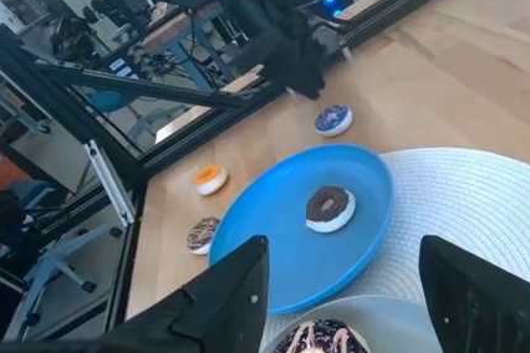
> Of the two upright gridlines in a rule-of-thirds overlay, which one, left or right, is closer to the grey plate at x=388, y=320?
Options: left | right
right
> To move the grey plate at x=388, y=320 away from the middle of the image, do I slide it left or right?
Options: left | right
right
